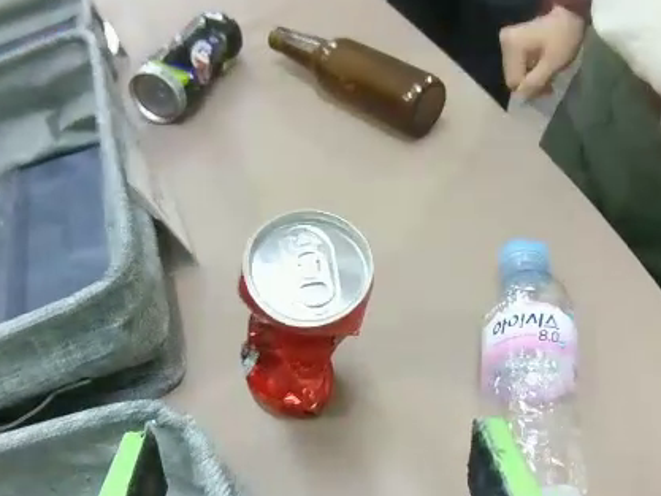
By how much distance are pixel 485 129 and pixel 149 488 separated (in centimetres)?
43.9

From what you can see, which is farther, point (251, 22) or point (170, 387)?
point (251, 22)

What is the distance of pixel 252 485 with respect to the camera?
27.7 cm

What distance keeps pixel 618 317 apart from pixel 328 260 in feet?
0.754

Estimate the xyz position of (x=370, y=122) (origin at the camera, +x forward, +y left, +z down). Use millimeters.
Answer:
(495, -35, -109)

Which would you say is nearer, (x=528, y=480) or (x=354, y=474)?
(x=528, y=480)

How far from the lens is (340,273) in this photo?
225 mm

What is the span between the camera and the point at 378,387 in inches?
12.52

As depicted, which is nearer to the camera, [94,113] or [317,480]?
[317,480]

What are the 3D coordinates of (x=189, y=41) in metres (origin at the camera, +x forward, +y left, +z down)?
(0.511, 0.130, -0.196)

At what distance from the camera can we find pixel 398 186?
1.426 ft

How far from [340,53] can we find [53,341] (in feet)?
1.148

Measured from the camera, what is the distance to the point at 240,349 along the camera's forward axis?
1.102ft

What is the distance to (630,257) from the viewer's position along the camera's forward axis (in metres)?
0.385

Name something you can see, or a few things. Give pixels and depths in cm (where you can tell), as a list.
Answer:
- red can [300,311]: 21.6 cm
- small clear bottle [530,355]
- black can [183,64]: 49.5 cm

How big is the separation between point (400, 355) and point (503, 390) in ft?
0.235

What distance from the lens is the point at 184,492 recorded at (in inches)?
9.82

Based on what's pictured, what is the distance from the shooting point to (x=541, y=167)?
17.85 inches
